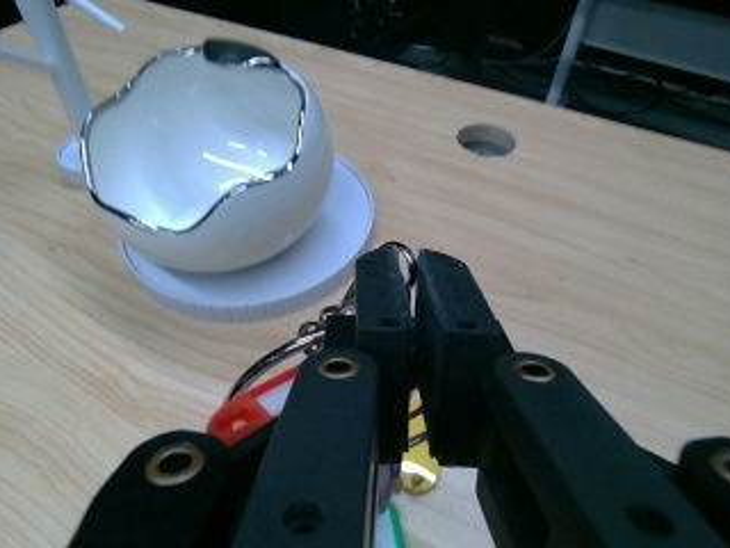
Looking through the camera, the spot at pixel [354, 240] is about 0.316 m away.
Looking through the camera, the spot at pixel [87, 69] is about 0.492 m away.
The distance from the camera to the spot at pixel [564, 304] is 0.302 m.
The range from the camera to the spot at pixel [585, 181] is 0.386 m.
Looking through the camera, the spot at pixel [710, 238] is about 0.345 m away.
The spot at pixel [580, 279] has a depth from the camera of 0.317 m.
